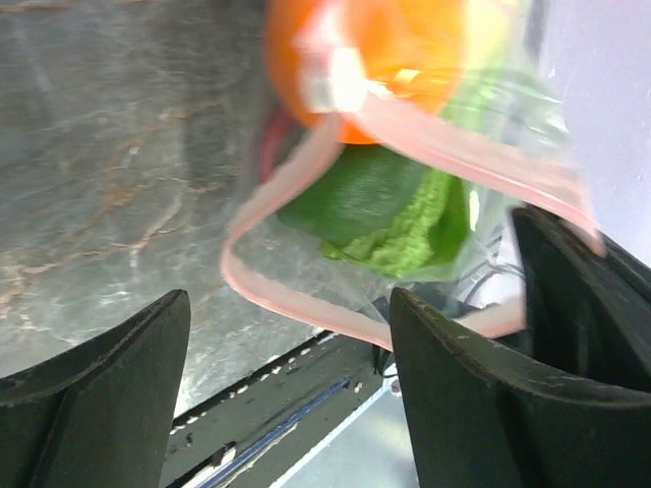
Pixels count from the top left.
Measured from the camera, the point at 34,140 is 14.6 cm away.
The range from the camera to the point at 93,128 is 16.1 cm.
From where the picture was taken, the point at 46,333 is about 16.9 cm away.
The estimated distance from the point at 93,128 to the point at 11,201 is 3.9 cm.
